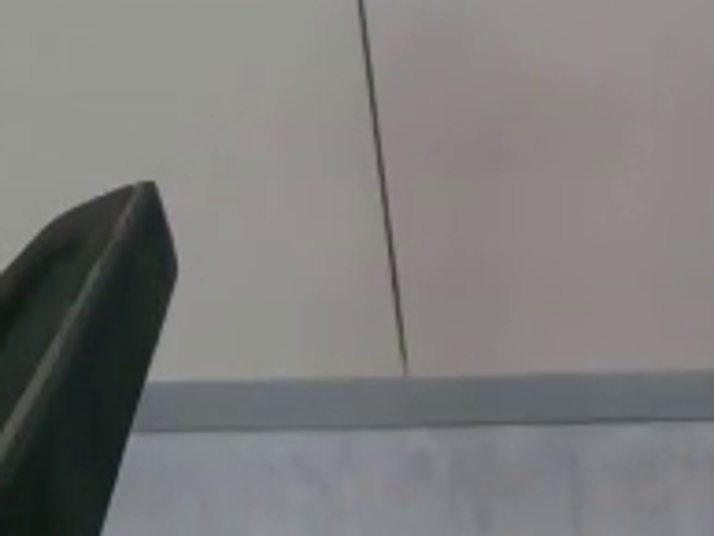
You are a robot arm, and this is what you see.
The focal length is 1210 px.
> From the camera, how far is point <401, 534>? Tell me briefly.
The depth is 0.908 metres.
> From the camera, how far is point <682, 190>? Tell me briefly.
The depth is 0.753 metres.
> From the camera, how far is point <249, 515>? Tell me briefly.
The depth is 0.938 metres.
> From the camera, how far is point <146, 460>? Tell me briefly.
The depth is 0.990 metres.
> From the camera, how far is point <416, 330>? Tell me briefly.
The depth is 0.856 metres.
